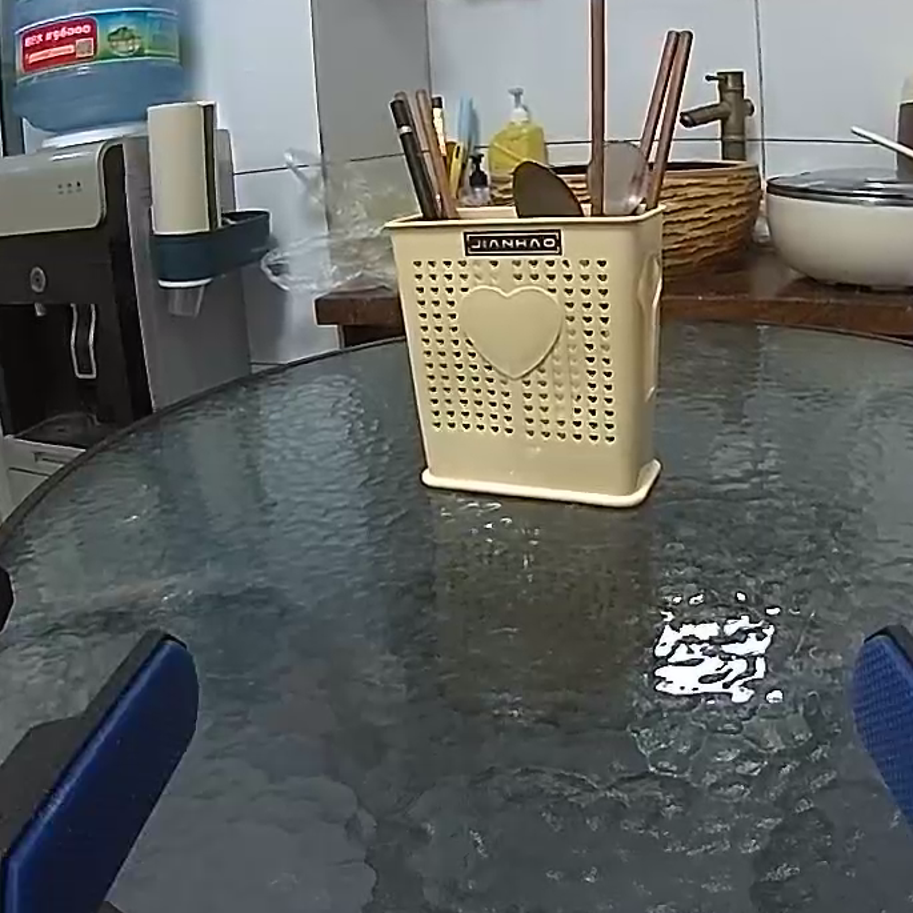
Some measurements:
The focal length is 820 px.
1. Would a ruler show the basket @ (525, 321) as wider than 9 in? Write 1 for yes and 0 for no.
0
